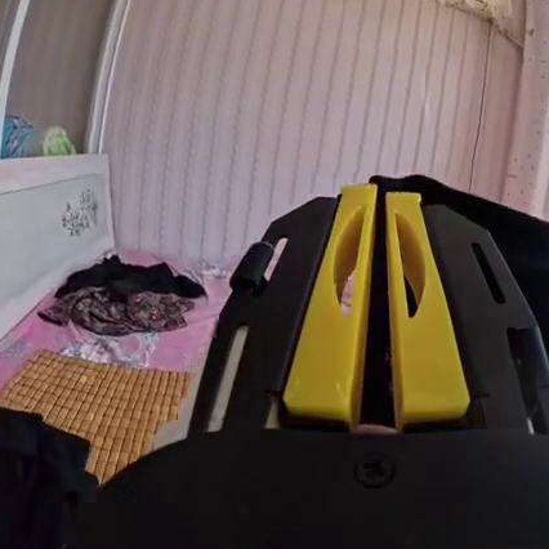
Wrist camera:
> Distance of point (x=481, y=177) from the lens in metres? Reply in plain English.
Seen from the camera, point (x=481, y=177) lies at a depth of 2.13 metres.
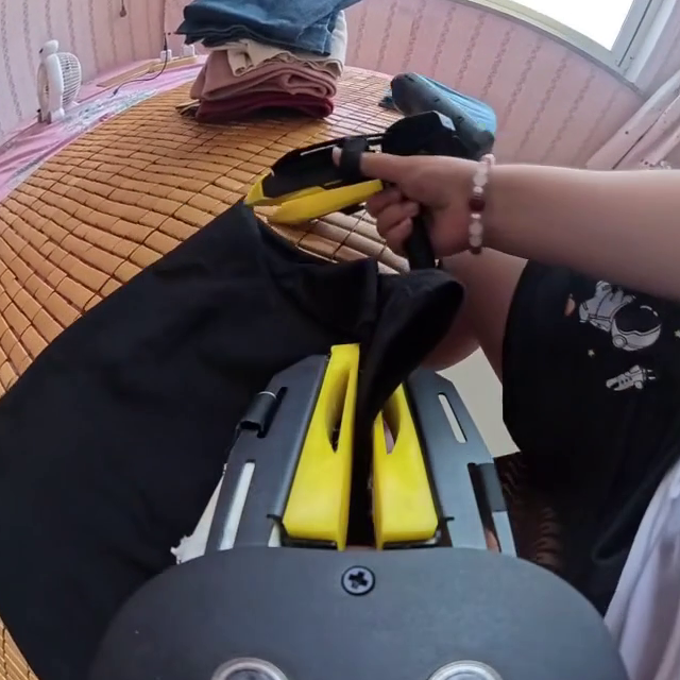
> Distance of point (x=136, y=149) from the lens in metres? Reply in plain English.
Seen from the camera, point (x=136, y=149) lies at a depth of 0.40 metres.
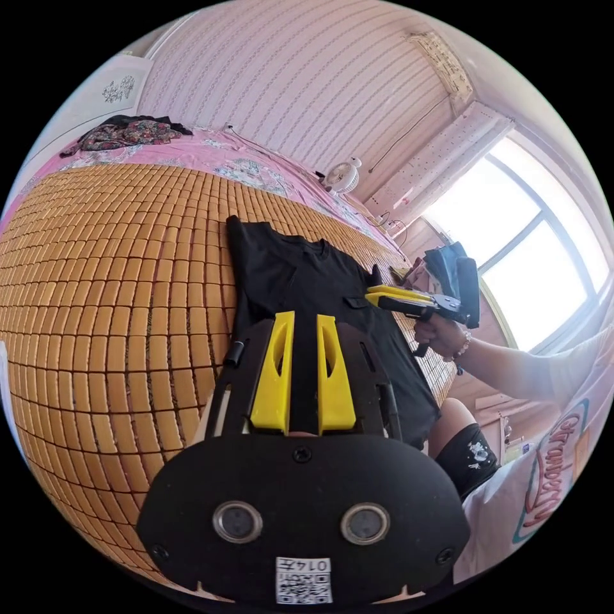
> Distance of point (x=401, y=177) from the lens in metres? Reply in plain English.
Seen from the camera, point (x=401, y=177) lies at a depth of 1.53 metres.
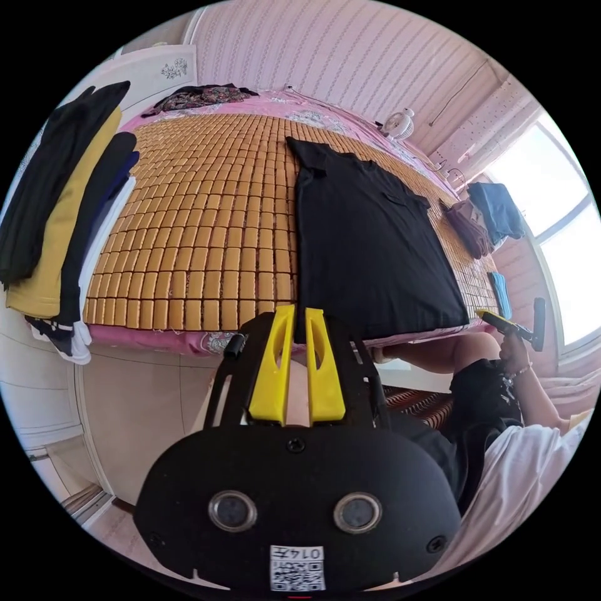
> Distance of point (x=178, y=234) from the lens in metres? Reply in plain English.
Seen from the camera, point (x=178, y=234) lies at a depth of 0.21 metres.
